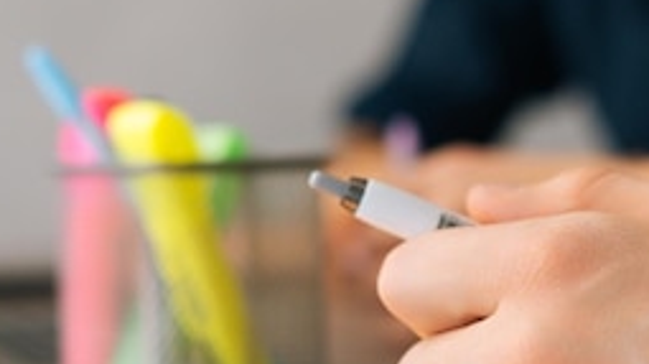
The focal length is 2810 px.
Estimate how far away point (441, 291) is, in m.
0.787
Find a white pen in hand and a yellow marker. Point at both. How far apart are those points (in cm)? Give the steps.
White pen in hand: pixel (388, 204), depth ≈ 80.4 cm
Yellow marker: pixel (194, 260), depth ≈ 93.3 cm
Offset across the image ≈ 6.9 cm
Depth offset = 93.3 - 80.4 = 12.9 cm
Straight-line distance = √(offset across the image² + depth offset²) = √(6.9² + 12.9²) = 14.6 cm
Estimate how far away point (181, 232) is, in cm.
93.3
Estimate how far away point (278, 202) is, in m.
0.974
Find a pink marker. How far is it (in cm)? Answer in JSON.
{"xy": [90, 266], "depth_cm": 97.0}
